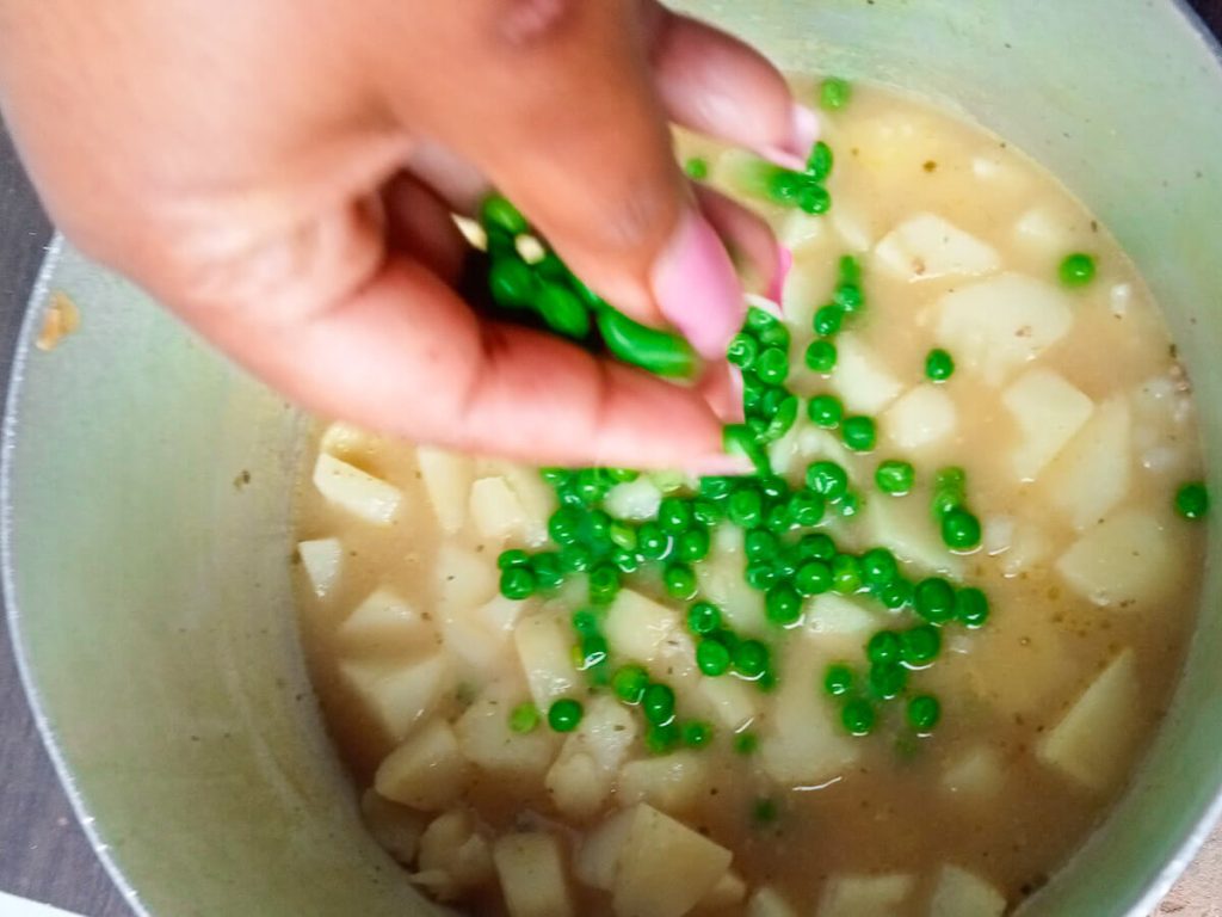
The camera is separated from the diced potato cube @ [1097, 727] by 38.9 centimeters.
